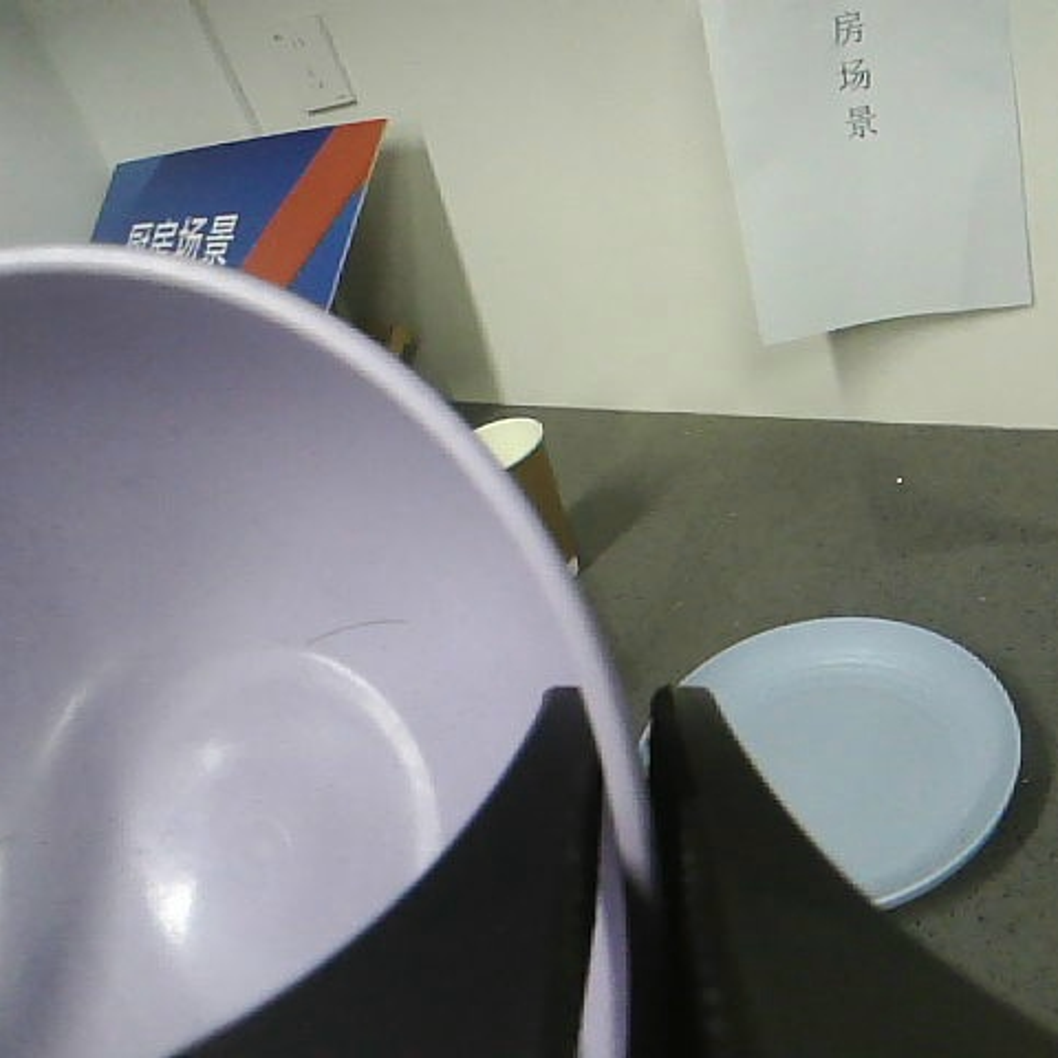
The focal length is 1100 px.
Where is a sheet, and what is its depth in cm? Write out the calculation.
Location: (865, 164)
Edges: (731, 173), (1019, 129)
Size in pixels = √((1019 − 731)² + (173 − 129)²) = 291 px
Physical size ≈ 20.2 cm
Distance from the camera = focal length × physical size / size in pixels = 1100 × 20.2 / 291 = 76.4 cm
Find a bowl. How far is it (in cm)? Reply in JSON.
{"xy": [214, 730], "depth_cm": 17.2}
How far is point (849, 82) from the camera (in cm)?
77.6
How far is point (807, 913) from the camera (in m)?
0.075
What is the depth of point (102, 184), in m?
1.431
